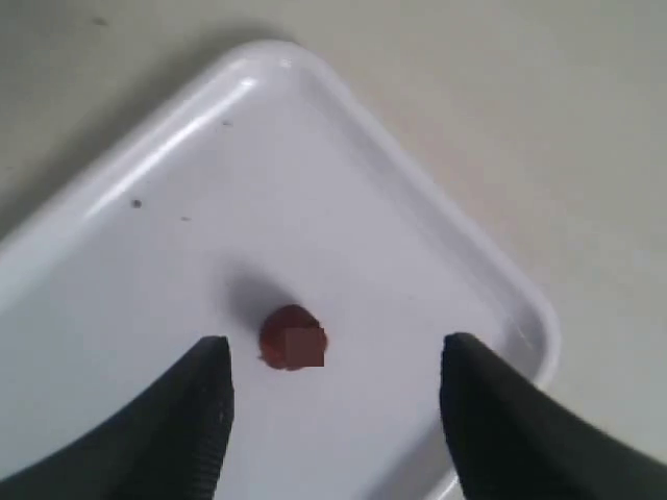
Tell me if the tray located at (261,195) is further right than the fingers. no
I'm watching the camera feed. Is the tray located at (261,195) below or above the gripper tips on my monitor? above
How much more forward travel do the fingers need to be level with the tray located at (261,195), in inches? 4.4
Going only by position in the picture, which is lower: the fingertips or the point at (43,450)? the point at (43,450)
